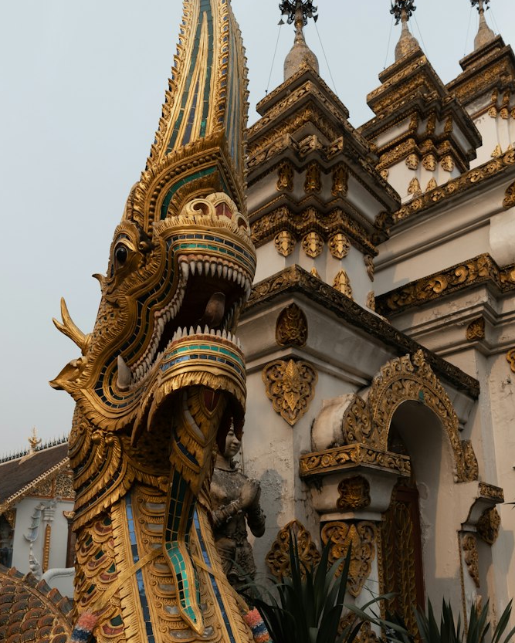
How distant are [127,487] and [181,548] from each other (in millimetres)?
272

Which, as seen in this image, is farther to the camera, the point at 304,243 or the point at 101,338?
the point at 304,243

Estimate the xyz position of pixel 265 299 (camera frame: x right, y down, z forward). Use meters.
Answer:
(0.06, -0.14, 3.80)

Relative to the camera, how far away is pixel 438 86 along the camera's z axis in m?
8.92

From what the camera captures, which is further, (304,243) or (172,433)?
(304,243)

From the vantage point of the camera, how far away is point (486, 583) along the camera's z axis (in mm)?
5066

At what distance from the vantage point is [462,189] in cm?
668

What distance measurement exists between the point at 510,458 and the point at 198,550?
4.74 m

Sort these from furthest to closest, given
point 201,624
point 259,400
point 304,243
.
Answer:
point 304,243
point 259,400
point 201,624

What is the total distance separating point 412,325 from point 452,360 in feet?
1.91

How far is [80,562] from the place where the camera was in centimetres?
179

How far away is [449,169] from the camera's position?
8.53m

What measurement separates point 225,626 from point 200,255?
103 centimetres

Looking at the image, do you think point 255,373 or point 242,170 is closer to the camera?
point 242,170

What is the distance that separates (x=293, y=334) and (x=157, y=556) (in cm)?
229

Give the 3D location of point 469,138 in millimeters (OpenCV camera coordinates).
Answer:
(3521, -3032, 9409)

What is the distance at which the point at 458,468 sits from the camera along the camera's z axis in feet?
14.9

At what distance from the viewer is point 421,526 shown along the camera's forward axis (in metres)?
4.72

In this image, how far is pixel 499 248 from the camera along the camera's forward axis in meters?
6.27

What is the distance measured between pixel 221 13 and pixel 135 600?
198cm

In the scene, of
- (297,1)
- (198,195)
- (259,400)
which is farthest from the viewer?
(297,1)

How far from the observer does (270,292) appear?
3770 mm

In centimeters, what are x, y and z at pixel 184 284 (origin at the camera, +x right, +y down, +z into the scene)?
(-20, -10, 163)
